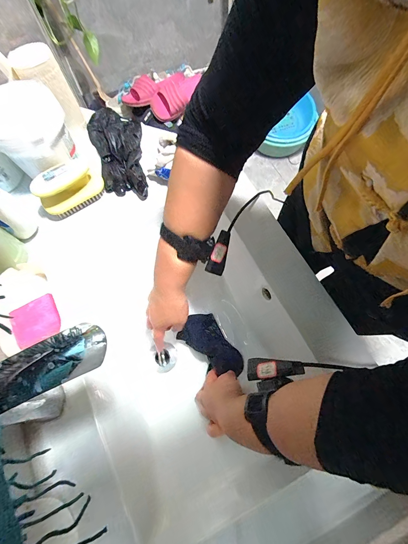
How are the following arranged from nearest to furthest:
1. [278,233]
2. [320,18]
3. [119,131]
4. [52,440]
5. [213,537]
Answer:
[320,18]
[213,537]
[52,440]
[278,233]
[119,131]

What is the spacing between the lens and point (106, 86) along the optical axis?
4.245 ft

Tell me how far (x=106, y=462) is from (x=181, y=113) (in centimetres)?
102.7

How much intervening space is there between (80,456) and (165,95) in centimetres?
102.9

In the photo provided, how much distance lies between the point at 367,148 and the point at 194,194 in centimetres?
20.9

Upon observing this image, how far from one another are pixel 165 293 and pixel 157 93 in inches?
32.27

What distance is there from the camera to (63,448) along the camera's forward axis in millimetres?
360

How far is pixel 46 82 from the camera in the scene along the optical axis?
1.499 ft

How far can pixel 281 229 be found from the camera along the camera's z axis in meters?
0.48

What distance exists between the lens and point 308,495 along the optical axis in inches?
13.12

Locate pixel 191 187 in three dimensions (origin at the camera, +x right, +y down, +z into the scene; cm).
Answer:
(-1.6, -10.9, 34.1)

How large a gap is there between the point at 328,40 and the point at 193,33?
149.3cm

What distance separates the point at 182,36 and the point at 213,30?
0.15 m

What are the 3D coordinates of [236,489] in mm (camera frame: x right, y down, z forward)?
(44, 295, 360)

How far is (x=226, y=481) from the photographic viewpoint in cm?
37.4

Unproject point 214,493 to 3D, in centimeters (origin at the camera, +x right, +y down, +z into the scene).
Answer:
(1.4, 30.9, 36.9)

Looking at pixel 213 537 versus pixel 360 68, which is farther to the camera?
pixel 213 537

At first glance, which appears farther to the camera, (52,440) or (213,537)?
(52,440)

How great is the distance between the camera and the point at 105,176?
20.15 inches

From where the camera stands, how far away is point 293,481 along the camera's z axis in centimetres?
33.9

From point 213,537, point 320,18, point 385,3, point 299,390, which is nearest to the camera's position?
point 385,3

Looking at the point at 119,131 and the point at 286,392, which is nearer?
the point at 286,392

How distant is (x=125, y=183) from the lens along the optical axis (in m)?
0.51
